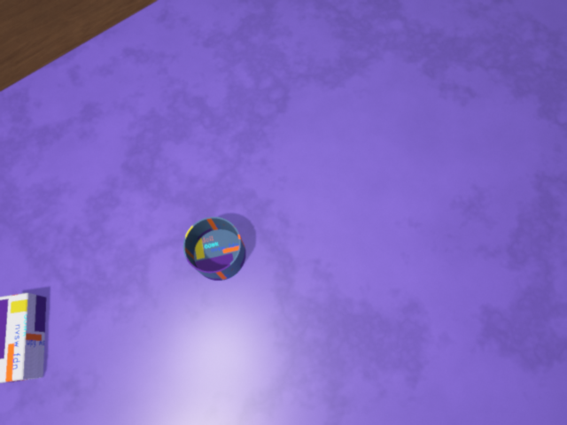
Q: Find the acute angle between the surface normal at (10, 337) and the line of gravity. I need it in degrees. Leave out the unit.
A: 0
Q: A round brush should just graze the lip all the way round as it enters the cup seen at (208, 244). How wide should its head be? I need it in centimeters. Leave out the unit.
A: 4.4
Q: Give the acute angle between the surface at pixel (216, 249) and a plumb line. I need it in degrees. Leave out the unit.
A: 90
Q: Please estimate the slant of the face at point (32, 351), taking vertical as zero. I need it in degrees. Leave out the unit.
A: 0
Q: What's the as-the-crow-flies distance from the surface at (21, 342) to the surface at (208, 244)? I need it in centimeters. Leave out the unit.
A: 16.0
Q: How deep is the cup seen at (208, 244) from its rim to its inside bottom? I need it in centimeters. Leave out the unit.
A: 3.2
